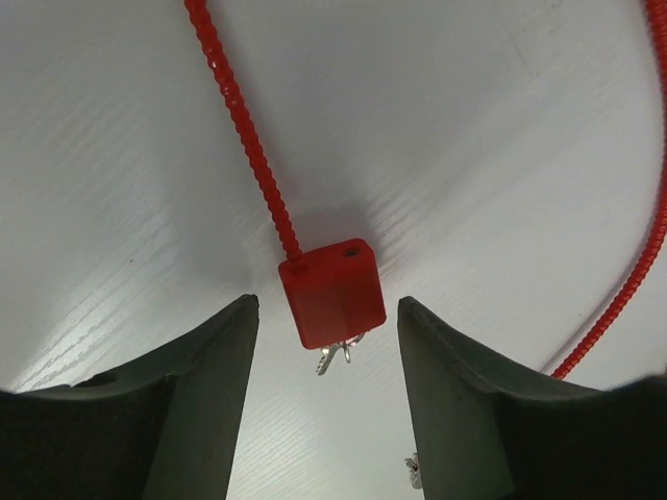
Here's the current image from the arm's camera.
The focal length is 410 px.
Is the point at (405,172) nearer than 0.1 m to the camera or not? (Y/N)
N
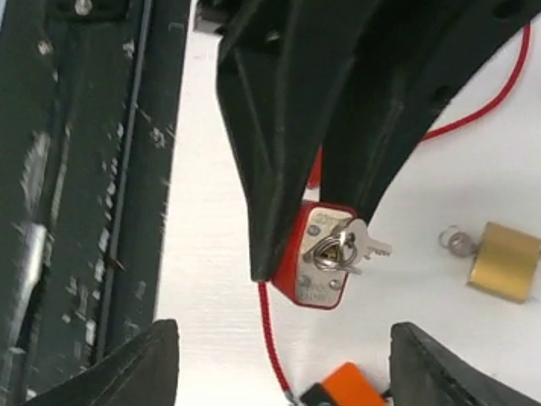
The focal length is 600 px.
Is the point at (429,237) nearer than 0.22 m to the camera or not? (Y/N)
N
